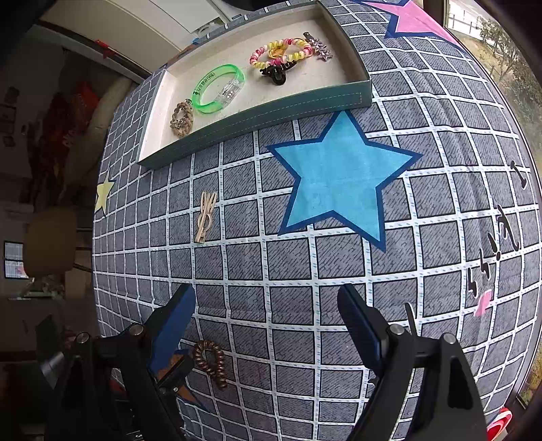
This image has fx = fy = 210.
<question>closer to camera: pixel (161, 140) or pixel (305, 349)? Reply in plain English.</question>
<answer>That would be pixel (305, 349).</answer>
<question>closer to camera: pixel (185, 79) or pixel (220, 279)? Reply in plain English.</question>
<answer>That would be pixel (220, 279).</answer>
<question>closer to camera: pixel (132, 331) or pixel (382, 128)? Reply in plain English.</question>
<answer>That would be pixel (132, 331).</answer>
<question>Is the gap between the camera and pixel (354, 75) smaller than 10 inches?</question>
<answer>Yes.</answer>
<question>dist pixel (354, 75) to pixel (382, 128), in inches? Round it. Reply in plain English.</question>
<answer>I get 3 inches.</answer>
